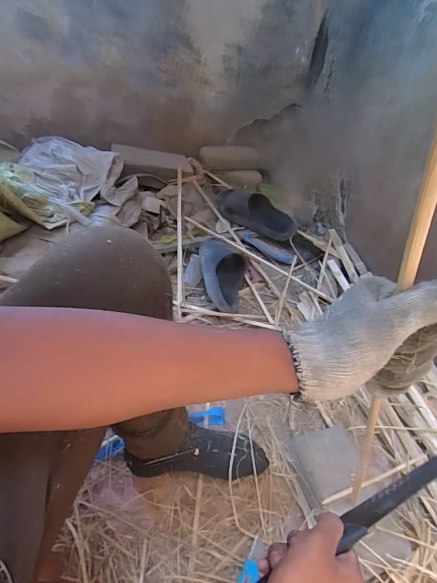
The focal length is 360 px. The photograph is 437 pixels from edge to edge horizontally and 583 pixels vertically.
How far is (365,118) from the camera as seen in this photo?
0.970 m

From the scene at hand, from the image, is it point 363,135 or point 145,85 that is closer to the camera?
point 363,135

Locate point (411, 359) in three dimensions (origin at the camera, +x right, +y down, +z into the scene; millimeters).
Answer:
(141, 49, 269)

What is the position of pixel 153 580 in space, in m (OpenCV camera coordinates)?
(-0.095, 0.419, 0.537)

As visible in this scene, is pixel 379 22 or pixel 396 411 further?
pixel 379 22

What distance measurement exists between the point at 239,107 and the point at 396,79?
0.524 meters

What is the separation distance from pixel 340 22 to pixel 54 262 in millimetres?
1134

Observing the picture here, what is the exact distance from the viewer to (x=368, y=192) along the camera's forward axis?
39.46 inches

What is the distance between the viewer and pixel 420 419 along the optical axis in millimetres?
716

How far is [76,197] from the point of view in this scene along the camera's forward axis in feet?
3.256

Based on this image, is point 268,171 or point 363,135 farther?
point 268,171

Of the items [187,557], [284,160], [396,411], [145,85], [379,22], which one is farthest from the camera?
[284,160]

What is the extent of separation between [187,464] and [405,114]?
876mm

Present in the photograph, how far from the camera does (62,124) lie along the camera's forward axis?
1.140 m

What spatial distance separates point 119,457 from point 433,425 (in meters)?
0.593

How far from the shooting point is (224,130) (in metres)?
1.247

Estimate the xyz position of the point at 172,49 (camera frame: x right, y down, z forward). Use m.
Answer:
(-0.139, -0.726, 1.062)

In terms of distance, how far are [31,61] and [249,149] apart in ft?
2.367

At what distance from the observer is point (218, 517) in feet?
1.982

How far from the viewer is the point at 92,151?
105.8 cm

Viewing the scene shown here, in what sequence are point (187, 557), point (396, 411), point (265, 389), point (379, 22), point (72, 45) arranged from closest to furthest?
point (265, 389), point (187, 557), point (396, 411), point (379, 22), point (72, 45)

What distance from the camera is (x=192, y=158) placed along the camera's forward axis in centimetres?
128.8

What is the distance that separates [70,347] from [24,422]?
5.5cm
